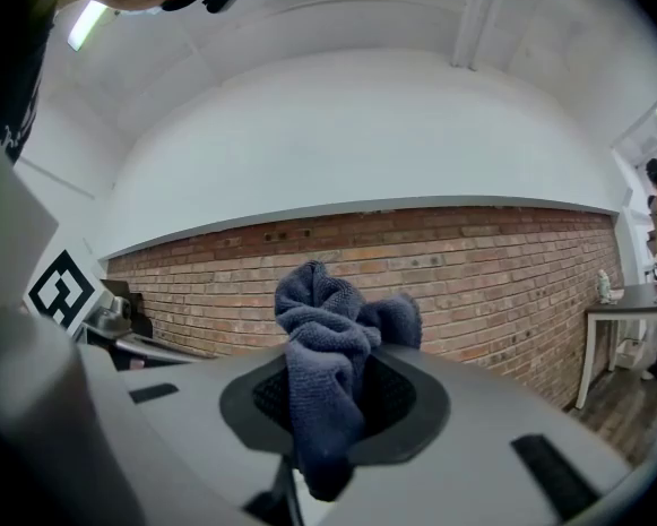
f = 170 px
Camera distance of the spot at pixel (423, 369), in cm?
6.2 cm
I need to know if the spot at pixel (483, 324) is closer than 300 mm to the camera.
no
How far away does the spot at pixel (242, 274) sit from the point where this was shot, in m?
0.786 m
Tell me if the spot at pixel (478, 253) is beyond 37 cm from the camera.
yes
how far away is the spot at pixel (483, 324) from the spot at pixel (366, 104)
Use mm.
1226 mm
